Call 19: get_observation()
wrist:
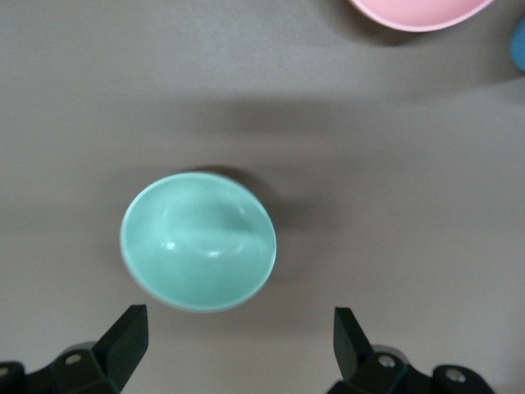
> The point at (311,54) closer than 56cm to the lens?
Yes
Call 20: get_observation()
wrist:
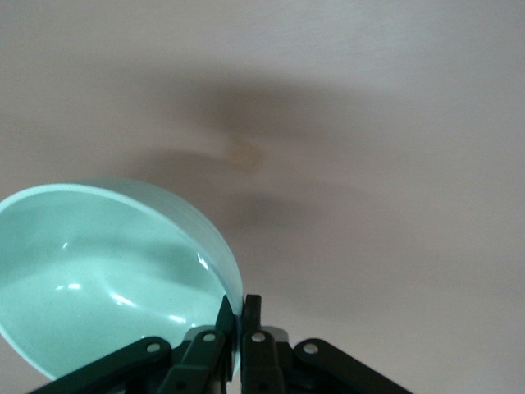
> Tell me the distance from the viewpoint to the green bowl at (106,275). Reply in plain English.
Around 18.7cm.
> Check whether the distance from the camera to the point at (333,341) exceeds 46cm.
No
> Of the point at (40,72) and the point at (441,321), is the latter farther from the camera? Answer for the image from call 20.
Yes
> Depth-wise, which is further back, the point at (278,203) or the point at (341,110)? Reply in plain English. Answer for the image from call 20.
The point at (278,203).
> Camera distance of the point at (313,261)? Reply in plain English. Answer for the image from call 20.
Estimated at 28.3cm.
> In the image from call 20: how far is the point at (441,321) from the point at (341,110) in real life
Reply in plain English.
I'd say 22.4cm.
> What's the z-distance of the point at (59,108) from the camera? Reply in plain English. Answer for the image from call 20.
About 24.7cm from the camera.
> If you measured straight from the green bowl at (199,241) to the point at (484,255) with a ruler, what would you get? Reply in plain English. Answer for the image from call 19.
Around 30.2cm, point to point.
